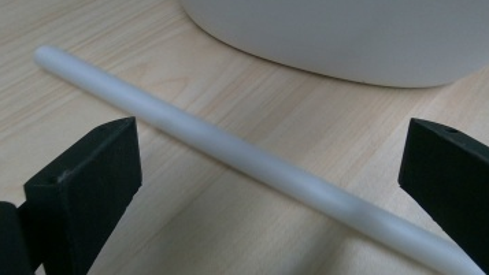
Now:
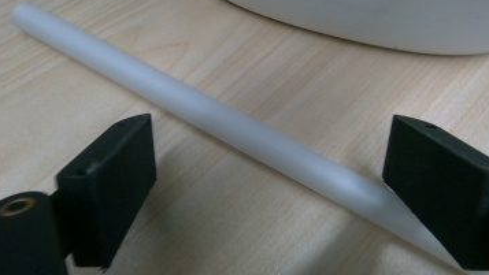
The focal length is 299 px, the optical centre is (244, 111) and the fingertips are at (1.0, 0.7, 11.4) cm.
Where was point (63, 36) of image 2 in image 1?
[79, 73]
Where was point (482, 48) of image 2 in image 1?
[437, 80]
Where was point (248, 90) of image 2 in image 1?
[241, 119]
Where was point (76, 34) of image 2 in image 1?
[88, 70]
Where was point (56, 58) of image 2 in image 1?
[72, 91]
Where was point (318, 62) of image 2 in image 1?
[299, 94]
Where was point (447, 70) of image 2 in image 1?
[406, 100]
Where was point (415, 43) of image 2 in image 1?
[381, 75]
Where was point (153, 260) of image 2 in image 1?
[160, 267]
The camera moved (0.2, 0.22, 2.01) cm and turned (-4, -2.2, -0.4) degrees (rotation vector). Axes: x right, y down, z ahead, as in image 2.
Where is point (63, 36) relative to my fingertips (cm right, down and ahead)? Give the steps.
Same point in image 1: (79, 73)
Lens distortion: small
Without the rotation = (79, 73) rotated by (4, 2.2, 0.4) degrees = (92, 51)
Disparity in x = 92 - 63 = 29 px
Pixels from centre = 92 - 244 = -152 px
Depth = (focal length · move right - pixels from centre · move ahead) / disparity = (299 · 0.2 - (-152) · 2.01) / 29 = (59.8 - (-305.52)) / 29 = 365.32 / 29 = 12.6 cm
Right of the camera = (x - centre x) · depth / focal length = (63 - 244) · 12.6 / 299 = -7.6 cm
Down from the camera = (y - centre y) · depth / focal length = (36 - 111) · 12.6 / 299 = -3.2 cm
Offset = (right, down, depth) - fingertips = (-7.6, -3.2, 12.6) - (1.0, 0.7, 11.4) = (-8.6, -3.9, 1.2) cm
Would the fingertips close on that exact spot? no
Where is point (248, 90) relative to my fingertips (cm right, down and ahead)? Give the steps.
Same point in image 1: (241, 119)
Lens distortion: small
Without the rotation = (241, 119) rotated by (4, 2.2, 0.4) degrees = (253, 98)
Disparity in y = 98 - 90 = 8 px, too small to triangulate
Depth ≈ 11.9 cm
Right of the camera = (x - centre x) · depth / focal length = (248 - 244) · 11.9 / 299 = 0.2 cm
Down from the camera = (y - centre y) · depth / focal length = (90 - 111) · 11.9 / 299 = -0.8 cm
Offset = (right, down, depth) - fingertips = (0.2, -0.8, 11.9) - (1.0, 0.7, 11.4) = (-0.8, -1.5, 0.5) cm
Would the fingertips close on that exact spot? maybe
